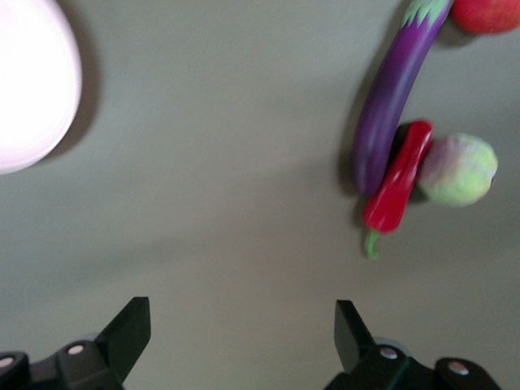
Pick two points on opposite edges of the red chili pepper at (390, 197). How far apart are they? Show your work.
True size ≈ 16.3 cm
Opposite edges: (367, 245), (428, 122)
Size in pixels = √((428 − 367)² + (245 − 122)²) = 137 px
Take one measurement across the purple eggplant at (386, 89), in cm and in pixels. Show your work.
True size ≈ 3.6 cm
Opposite edges: (373, 84), (406, 97)
Size in pixels = √((406 − 373)² + (97 − 84)²) = 35 px
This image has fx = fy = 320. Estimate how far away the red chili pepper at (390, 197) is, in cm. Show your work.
Distance = focal length × true size ÷ size in pixels = 320 × 16.3 ÷ 137 = 38.1 cm
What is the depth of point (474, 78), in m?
0.356
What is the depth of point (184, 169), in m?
0.356
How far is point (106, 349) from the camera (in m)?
0.113
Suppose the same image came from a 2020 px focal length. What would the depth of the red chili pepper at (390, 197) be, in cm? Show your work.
Distance = focal length × true size ÷ size in pixels = 2020 × 16.3 ÷ 137 = 240.3 cm
